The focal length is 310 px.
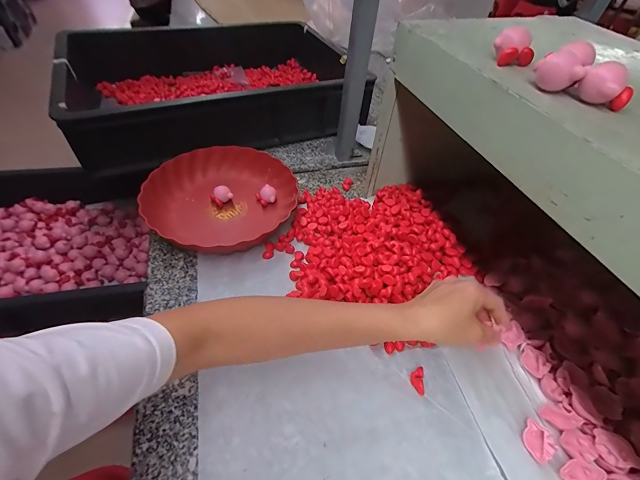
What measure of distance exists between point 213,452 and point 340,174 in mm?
504

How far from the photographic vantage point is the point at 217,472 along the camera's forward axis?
30.8cm

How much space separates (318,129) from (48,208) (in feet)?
2.356

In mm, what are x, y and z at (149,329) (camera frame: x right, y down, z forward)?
(-137, 72, 252)

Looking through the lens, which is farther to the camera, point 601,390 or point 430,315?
point 601,390

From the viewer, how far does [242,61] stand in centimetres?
87.8

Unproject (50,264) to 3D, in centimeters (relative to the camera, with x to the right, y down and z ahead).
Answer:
(-59.6, 5.4, 69.5)

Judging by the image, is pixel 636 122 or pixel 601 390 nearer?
pixel 636 122

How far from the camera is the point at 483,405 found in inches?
14.15

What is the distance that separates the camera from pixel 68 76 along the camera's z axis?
624 mm

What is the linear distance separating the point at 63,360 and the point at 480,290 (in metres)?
0.352

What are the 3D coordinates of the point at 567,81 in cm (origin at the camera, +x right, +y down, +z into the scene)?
(19.8, -12.7, 25.2)

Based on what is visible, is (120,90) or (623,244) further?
(120,90)

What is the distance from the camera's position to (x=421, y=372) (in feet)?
1.251

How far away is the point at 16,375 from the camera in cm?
17.0

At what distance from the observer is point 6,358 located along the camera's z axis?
0.560ft

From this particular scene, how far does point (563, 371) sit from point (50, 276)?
918 millimetres

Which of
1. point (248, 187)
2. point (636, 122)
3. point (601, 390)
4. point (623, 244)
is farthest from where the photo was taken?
point (248, 187)

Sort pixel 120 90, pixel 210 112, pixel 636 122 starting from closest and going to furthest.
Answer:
pixel 636 122 → pixel 210 112 → pixel 120 90

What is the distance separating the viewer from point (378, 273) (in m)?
0.449

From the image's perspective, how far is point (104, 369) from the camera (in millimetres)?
212

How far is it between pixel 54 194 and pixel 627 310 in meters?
1.309

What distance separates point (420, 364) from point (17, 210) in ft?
3.284
